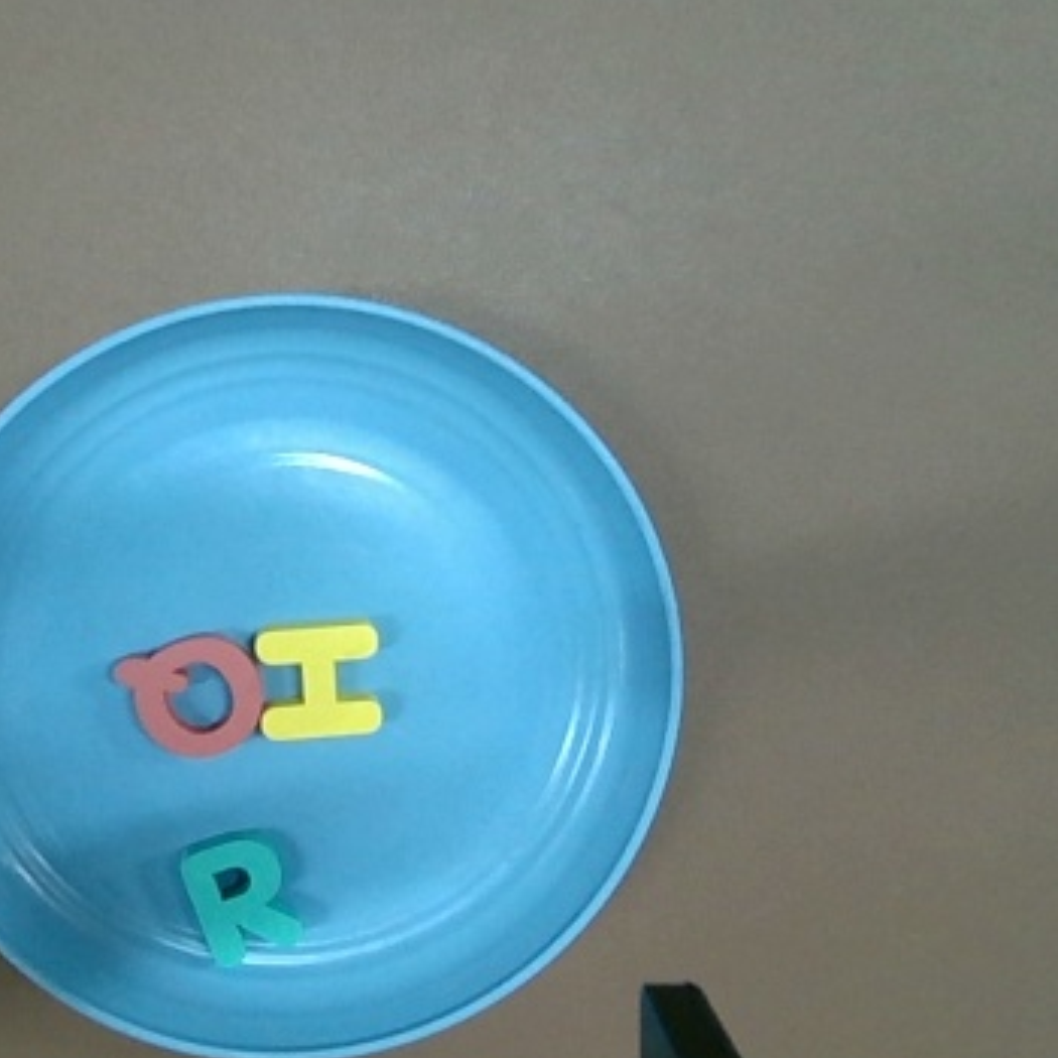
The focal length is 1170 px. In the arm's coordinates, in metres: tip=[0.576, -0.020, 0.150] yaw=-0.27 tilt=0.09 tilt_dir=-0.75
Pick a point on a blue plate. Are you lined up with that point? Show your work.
Blue plate: at (243, 467)
Spot straight below the gripper: (282, 720)
Gap right in the image ≈ -0.009 m
Gap up in the image ≈ 0.065 m
Image right, in the arm's axes = (cos(yaw), sin(yaw)) = (cos(-0.27), sin(-0.27)) = (0.964, -0.267)
Image up, in the arm's axes = (-sin(yaw), cos(yaw)) = (0.267, 0.964)
Move = gap right × image right + gap up × image up = -0.009 × (0.964, -0.267) + 0.065 × (0.267, 0.964) = (0.009, 0.065) m
Goal = tip + move = (0.576, -0.020) + (0.009, 0.065) = (0.585, 0.045) m
Distance to move = √(0.009² + 0.065²) = 0.066 m
Lined up (within 0.02 m)? 0.066 ≥ 0.02, so no
